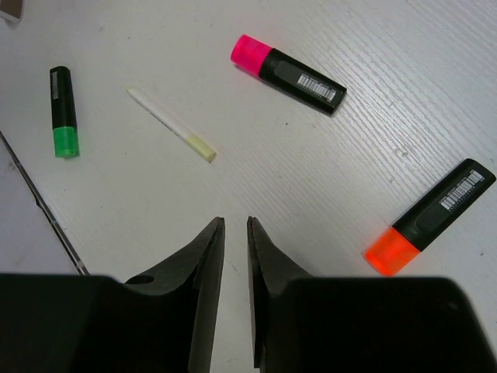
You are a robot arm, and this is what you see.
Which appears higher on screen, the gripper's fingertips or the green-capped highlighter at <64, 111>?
The green-capped highlighter at <64, 111>
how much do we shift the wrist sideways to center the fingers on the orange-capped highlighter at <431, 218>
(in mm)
Right: 140 mm
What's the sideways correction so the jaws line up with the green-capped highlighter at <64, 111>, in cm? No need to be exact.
Left: 21 cm
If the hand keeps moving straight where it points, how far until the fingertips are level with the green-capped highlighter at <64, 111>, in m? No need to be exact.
0.21 m
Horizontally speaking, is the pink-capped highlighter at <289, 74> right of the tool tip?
Yes
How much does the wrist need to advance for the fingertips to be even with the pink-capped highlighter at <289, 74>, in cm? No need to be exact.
15 cm
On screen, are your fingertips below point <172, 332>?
No
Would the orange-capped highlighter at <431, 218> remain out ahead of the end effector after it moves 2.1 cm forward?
Yes
